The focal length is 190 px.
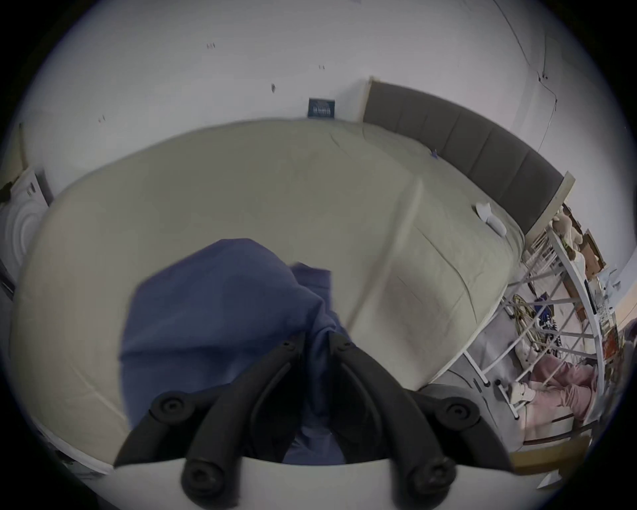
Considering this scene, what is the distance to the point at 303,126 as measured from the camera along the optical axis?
687 millimetres

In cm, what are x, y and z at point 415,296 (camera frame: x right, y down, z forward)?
(13.2, 5.5, 23.4)

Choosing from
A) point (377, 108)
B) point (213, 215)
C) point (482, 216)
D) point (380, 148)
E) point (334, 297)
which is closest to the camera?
point (334, 297)

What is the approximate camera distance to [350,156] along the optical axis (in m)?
0.492

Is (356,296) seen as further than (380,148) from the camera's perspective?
No

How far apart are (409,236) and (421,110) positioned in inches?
31.22

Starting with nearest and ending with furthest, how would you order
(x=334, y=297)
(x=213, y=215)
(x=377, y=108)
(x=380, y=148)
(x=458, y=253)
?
(x=334, y=297), (x=213, y=215), (x=458, y=253), (x=380, y=148), (x=377, y=108)

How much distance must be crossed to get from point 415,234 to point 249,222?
28.3 cm

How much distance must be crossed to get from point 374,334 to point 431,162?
701 mm

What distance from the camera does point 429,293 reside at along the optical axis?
239mm

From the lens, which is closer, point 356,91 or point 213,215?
point 213,215

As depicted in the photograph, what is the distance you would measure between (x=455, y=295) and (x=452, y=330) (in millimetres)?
61

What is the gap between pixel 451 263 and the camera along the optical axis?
11.15 inches

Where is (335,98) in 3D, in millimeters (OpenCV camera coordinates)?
(101, -976, 902)

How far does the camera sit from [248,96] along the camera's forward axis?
70.8 cm

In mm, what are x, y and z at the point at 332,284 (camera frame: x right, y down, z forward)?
(16, 34, 224)

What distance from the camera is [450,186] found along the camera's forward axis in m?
0.495

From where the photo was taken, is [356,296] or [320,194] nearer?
[356,296]

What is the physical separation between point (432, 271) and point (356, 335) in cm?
17.0

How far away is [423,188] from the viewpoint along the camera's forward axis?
0.439 m

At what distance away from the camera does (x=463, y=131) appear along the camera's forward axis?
49.6 centimetres

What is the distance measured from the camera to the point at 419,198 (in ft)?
1.312

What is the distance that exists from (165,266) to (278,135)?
0.572 m
